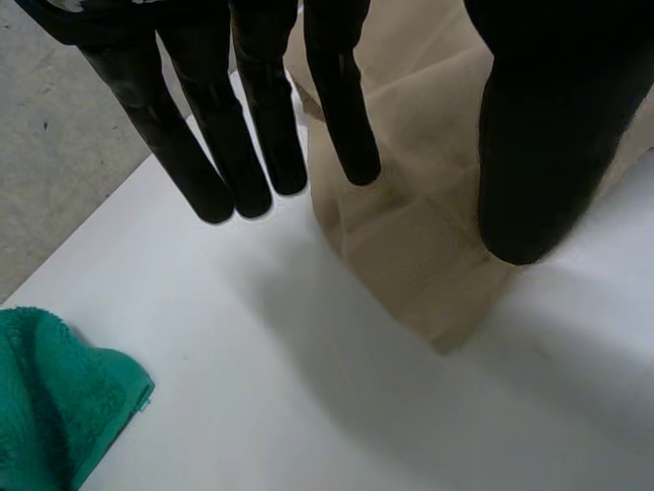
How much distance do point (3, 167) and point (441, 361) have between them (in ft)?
1.666

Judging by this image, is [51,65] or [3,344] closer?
[3,344]

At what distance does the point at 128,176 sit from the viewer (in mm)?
512

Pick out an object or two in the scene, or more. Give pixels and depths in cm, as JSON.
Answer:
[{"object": "green towel", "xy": [51, 410], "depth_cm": 20.7}]

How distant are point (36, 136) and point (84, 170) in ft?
0.189

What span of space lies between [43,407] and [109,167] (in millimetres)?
367

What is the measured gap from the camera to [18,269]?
472mm

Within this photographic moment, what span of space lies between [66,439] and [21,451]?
0.98 inches

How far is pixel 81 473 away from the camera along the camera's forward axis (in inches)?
7.49

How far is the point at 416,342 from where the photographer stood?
166mm

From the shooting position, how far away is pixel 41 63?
42.9cm

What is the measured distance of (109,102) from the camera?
0.477m

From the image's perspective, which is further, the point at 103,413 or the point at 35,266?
the point at 35,266

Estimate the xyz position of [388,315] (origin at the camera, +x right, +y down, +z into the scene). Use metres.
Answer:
(0.027, 0.030, 0.179)

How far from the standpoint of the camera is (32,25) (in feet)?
1.362

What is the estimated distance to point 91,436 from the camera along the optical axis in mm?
199

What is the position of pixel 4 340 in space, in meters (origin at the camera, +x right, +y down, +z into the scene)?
(-0.185, 0.052, 0.228)
